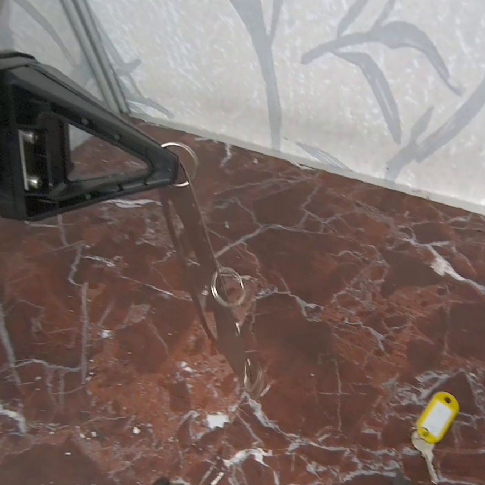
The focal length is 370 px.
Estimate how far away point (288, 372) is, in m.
0.37
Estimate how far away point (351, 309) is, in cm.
41.0
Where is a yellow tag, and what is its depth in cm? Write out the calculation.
Position in the image: (439, 414)
Edges: (423, 439), (451, 395)
Apparent size = √((451 − 423)² + (439 − 395)²) = 52 px
Real size ≈ 4.7 cm
Depth = focal length × real size / apparent size = 370 × 4.7 / 52 = 33.4 cm
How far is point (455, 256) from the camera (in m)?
0.44
